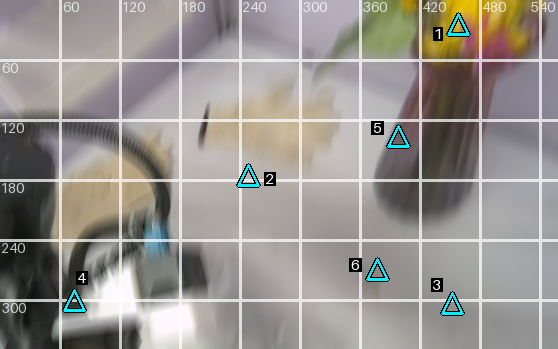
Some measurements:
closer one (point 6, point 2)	point 6
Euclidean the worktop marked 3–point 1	11 in
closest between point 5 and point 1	point 1
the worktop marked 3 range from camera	18 in
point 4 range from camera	8 in
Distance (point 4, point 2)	16 in
